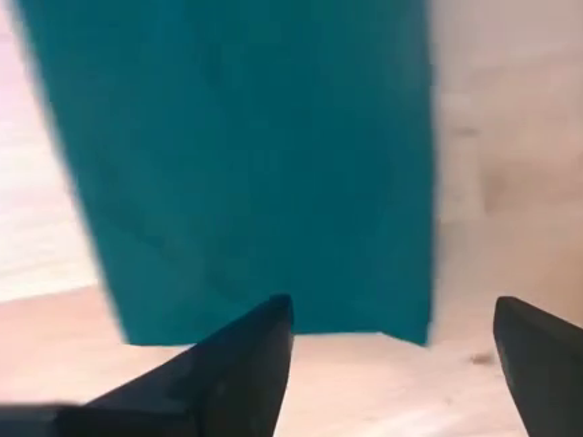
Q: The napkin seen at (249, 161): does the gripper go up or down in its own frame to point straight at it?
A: up
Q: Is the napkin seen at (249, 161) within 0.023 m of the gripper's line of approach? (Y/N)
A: N
